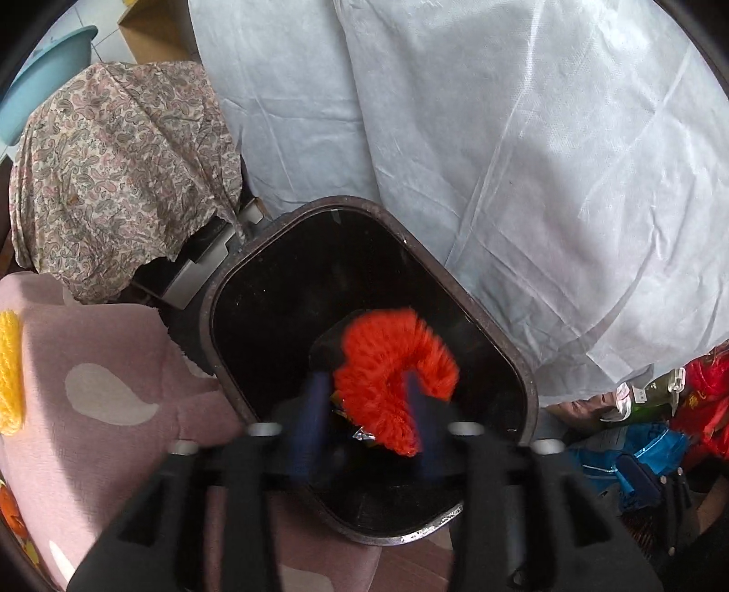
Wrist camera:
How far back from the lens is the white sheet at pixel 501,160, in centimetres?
14.9 cm

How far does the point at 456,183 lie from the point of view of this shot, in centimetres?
20.1 cm

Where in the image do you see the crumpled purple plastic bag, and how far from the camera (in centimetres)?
I can't see the crumpled purple plastic bag here.

